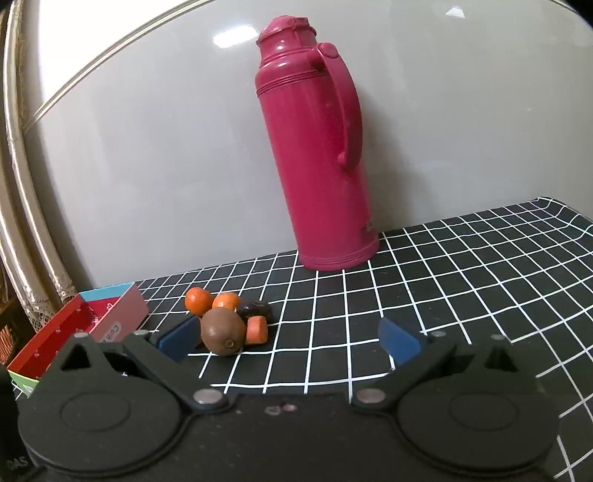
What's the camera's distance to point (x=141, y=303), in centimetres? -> About 40.5 cm.
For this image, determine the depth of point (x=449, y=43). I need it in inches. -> That's 13.1 in.
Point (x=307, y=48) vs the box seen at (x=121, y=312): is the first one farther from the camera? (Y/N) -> N
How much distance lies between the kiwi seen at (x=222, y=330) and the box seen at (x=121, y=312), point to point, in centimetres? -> About 19.9 cm apart.
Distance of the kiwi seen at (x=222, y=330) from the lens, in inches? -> Approximately 10.7 in.
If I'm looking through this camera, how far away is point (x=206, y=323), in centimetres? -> I'd say 28.4 cm.
